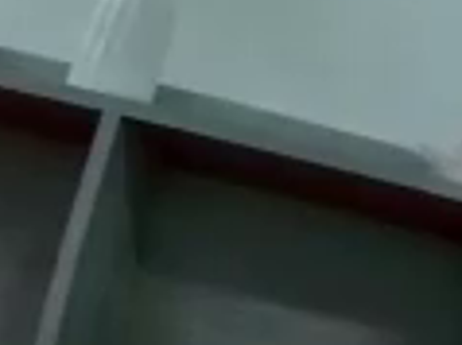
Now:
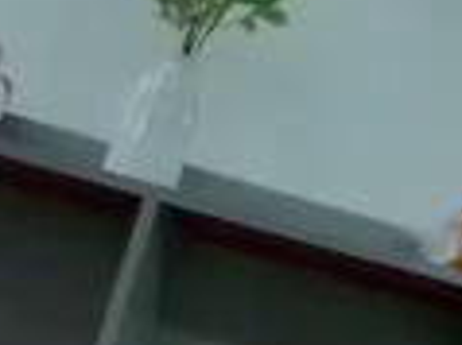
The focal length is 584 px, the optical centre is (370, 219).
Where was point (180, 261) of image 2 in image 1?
[158, 194]
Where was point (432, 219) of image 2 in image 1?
[451, 139]
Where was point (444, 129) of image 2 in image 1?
[461, 40]
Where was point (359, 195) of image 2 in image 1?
[364, 115]
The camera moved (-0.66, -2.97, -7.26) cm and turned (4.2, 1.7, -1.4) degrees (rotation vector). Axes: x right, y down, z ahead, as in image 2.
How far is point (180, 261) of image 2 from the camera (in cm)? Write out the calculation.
Match in image 1: (158, 194)
Lens distortion: too large to triangulate
Estimated depth ≈ 52.8 cm
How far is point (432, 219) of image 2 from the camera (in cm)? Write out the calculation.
Match in image 1: (451, 139)
Lens distortion: small
Without the rotation = (451, 139) rotated by (-4.2, -1.7, 1.4) degrees = (434, 184)
Parallax in y = 184 − 219 = -35 px
Pixels from centre = 184 − 219 = -35 px
Depth = (focal length × move down − pixels from centre × move ahead) / parallax = (584 × (-2.97) − (-35) × (-7.26)) / (-35) = (-1734.48 − 254.1) / (-35) = -1988.58 / (-35) = 56.8 cm
